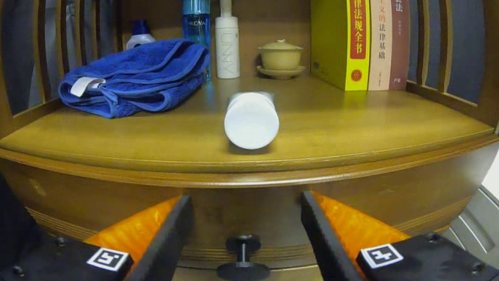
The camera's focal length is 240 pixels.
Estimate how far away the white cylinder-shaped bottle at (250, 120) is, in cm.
16.1
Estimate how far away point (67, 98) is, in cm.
24.8
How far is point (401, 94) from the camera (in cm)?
31.3
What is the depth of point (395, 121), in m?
0.210
